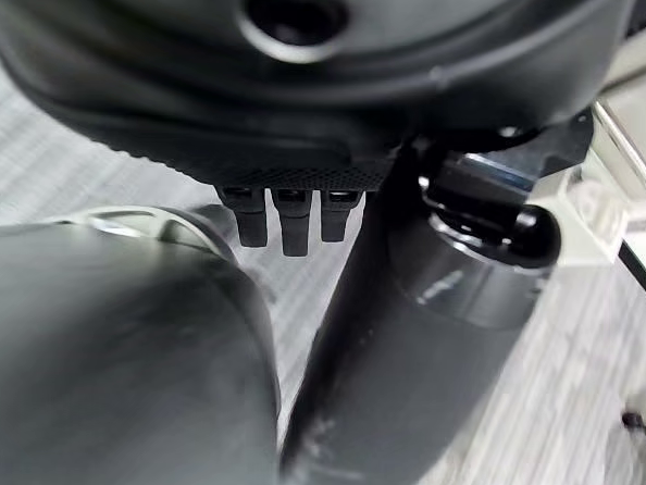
What's the as-the-crow-flies distance from point 338,182 to point 585,455?
A: 127 millimetres
B: 582 millimetres
C: 1249 millimetres
D: 271 millimetres
Answer: C
What's the as-the-crow-flies distance from point 617,273 to point 169,140?
A: 2925 millimetres
B: 1366 millimetres
C: 4279 millimetres
D: 1999 millimetres
Answer: B
What's the as-the-crow-flies distance from point 334,357 to point 390,428?
Answer: 20 millimetres
Is point 334,357 in front of point 585,455, as seen from the camera?
A: Yes
B: No
Answer: A
I want to know how far point 617,273 is from the camera.
A: 625 millimetres
B: 1026 millimetres
Answer: B
What distance is point 169,140 from the camera at?
A: 35 millimetres
B: 64 millimetres
Answer: B
